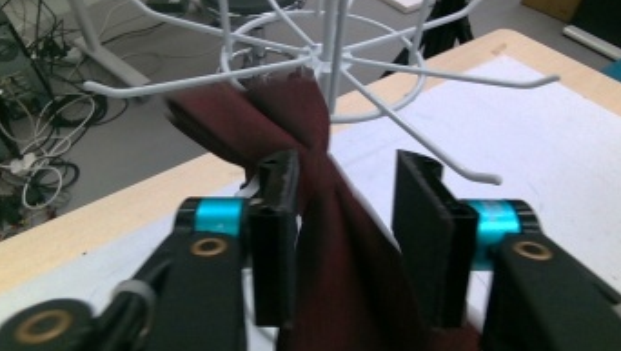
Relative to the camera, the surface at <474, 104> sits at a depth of 49.6 centimeters.
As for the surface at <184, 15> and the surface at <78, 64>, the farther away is the surface at <184, 15>.
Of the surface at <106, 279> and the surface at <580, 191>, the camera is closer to the surface at <106, 279>.
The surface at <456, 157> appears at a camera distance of 43.4 centimeters.
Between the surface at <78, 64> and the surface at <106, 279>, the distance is 165.2 centimeters.
